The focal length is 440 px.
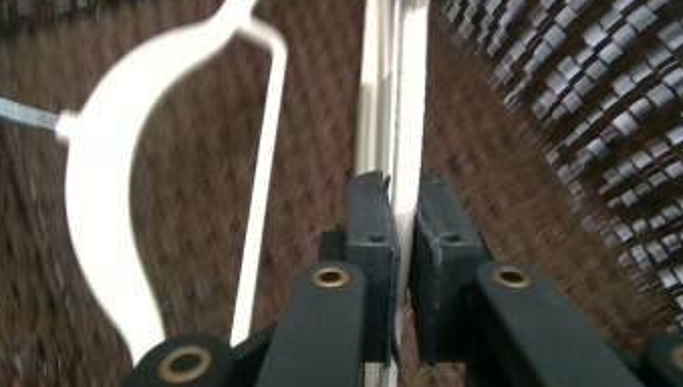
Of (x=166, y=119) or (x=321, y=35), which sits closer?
(x=166, y=119)

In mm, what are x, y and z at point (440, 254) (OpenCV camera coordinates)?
(17, 11, 76)

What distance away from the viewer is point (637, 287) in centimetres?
21.4

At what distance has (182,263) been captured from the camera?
0.209 meters

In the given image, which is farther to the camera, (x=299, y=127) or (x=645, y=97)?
(x=299, y=127)

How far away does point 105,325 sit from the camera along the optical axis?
19.6cm

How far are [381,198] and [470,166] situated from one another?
5.98 inches

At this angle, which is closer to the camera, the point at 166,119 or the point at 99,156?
the point at 99,156

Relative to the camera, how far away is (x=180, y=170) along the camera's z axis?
226 mm

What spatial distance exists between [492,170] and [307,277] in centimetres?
18.5

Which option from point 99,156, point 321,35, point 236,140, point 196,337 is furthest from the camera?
point 321,35

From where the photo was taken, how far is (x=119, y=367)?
7.49 inches

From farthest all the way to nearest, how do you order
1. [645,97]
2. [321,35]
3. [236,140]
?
1. [321,35]
2. [236,140]
3. [645,97]

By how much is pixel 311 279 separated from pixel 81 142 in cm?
11.9

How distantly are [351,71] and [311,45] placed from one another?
29 millimetres

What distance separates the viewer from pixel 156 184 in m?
0.222

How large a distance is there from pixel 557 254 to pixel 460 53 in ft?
0.422

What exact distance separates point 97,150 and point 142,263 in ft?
0.246

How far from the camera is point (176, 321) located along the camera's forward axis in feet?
0.653

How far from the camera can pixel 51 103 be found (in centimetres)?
23.4

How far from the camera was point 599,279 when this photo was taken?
21.4cm

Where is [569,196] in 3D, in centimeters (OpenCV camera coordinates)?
(12.2, 0.2, 23.0)

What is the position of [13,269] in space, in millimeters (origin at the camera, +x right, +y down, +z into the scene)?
(-134, 31, 180)
